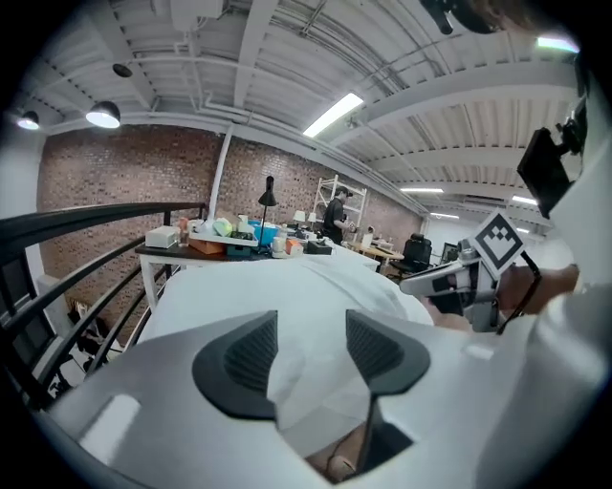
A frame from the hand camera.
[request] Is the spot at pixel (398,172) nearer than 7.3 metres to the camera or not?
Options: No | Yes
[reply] Yes
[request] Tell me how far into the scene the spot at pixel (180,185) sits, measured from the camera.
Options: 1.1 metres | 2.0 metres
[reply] 2.0 metres
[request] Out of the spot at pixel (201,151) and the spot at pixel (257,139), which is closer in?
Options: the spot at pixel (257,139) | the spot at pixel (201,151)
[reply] the spot at pixel (201,151)
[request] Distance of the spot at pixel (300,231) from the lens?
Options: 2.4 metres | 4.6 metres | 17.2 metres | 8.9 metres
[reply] 2.4 metres
